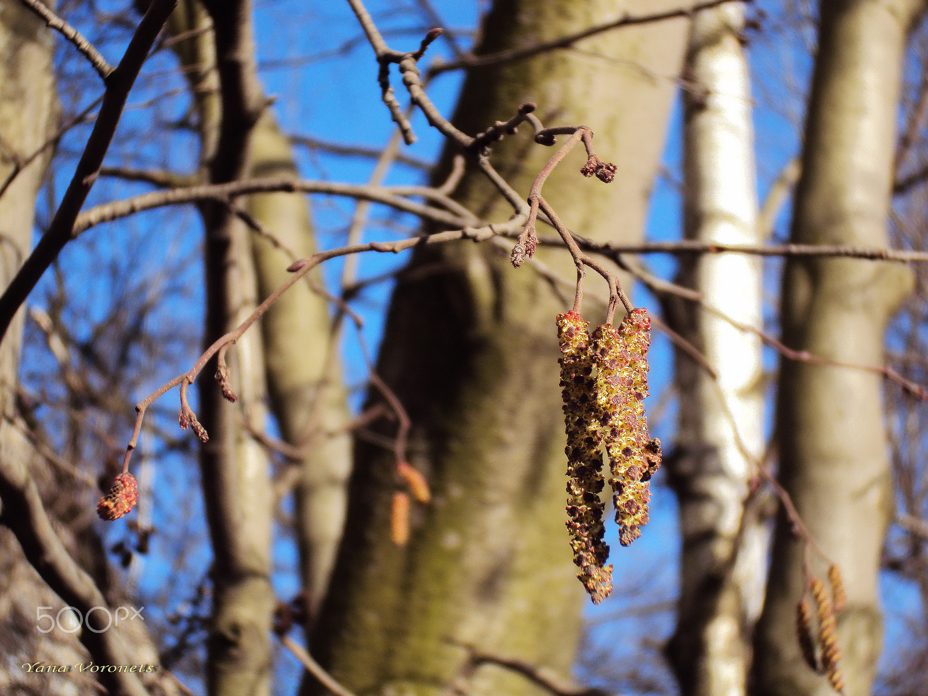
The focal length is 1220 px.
Prompt: depth of the catkin cluster at column 612, row 426
(in inches)
Response: 11.4

Prompt: How far into the scene is pixel column 590, row 493, counting from the camera in inches?
Response: 11.6

Prompt: Guess how far pixel column 625, row 470 is from the lens. (in inches)
Response: 11.4

